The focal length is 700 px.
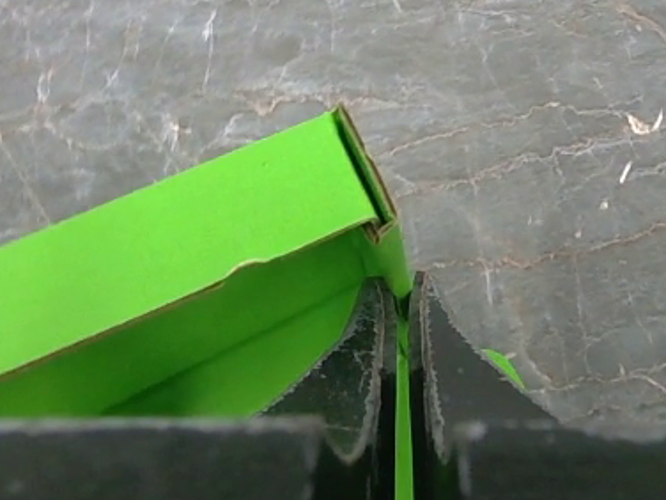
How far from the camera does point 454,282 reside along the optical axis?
0.191 m

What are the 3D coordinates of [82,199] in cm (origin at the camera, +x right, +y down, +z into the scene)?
(-7.3, -1.5, 21.1)

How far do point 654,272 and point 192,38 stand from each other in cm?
16.2

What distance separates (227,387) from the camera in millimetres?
167

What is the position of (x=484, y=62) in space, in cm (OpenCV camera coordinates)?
(4.9, -6.0, 21.7)

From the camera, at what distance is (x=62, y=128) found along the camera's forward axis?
0.221 m

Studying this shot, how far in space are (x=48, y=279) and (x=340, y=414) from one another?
0.056 m

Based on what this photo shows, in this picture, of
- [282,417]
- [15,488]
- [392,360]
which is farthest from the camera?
[392,360]

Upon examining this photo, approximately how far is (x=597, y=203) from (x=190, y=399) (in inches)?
4.85

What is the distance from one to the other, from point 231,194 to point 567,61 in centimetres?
14.6

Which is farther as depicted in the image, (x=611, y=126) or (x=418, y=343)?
(x=611, y=126)

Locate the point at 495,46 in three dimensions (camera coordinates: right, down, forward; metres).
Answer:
(0.053, -0.066, 0.219)

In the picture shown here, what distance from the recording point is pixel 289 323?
0.168m

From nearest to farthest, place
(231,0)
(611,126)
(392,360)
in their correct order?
(392,360) → (611,126) → (231,0)

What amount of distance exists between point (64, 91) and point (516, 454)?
0.223 meters

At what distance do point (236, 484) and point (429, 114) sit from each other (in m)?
0.189

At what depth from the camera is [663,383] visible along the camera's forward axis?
0.573 ft

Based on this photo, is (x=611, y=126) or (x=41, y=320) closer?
(x=41, y=320)

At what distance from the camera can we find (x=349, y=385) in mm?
92

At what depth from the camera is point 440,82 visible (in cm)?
21.5

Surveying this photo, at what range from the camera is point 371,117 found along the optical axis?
0.698 ft

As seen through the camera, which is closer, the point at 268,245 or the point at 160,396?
the point at 268,245

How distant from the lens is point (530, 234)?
0.193 meters
